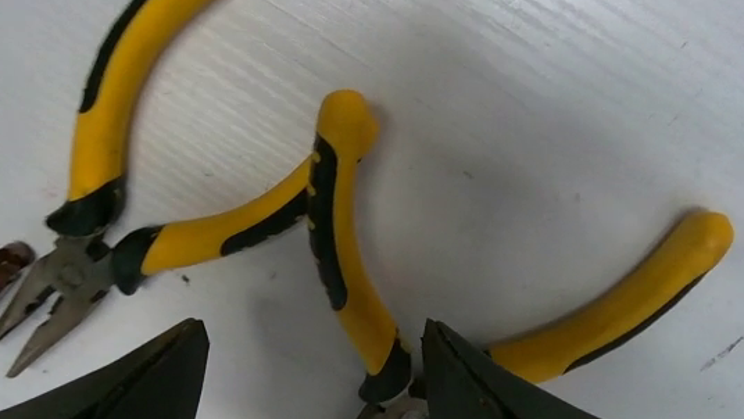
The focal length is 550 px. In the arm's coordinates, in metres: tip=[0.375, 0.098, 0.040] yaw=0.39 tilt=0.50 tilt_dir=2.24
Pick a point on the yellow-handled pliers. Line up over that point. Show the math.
Yellow-handled pliers: at (691, 250)
Spot straight below the gripper: (330, 289)
Gap right in the picture ≈ 0.099 m
Gap up in the picture ≈ 0.024 m
Picture right, in the arm's axes = (cos(yaw), sin(yaw)) = (cos(0.39), sin(0.39)) = (0.925, 0.380)
Picture up, in the arm's axes = (-sin(yaw), cos(yaw)) = (-0.380, 0.925)
Move = gap right * picture right + gap up * picture up = 0.099 * (0.925, 0.380) + 0.024 * (-0.380, 0.925) = (0.082, 0.060) m
New position = tip + move = (0.375, 0.098) + (0.082, 0.060) = (0.457, 0.158) m
Distance to move = sqrt(0.082^2 + 0.060^2) = 0.102 m
Lined up before the move (within 0.02 m)? 0.102 >= 0.02, so no
